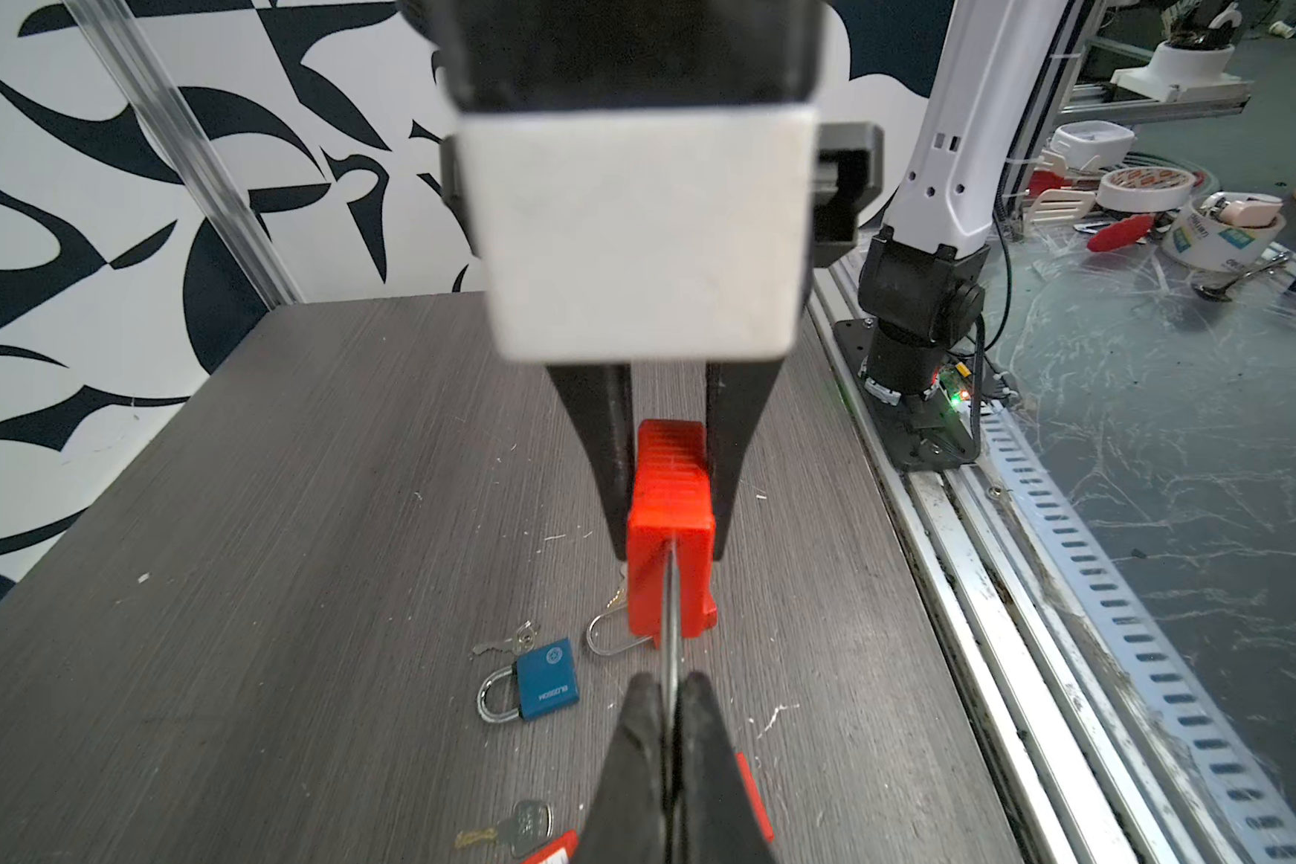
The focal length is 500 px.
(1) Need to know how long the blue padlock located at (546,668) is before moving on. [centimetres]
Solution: roughly 6.8 centimetres
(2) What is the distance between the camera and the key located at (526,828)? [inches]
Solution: roughly 10.7 inches
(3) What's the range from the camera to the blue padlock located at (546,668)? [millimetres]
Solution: roughly 318 millimetres
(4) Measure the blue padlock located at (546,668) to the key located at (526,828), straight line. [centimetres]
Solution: roughly 7.6 centimetres
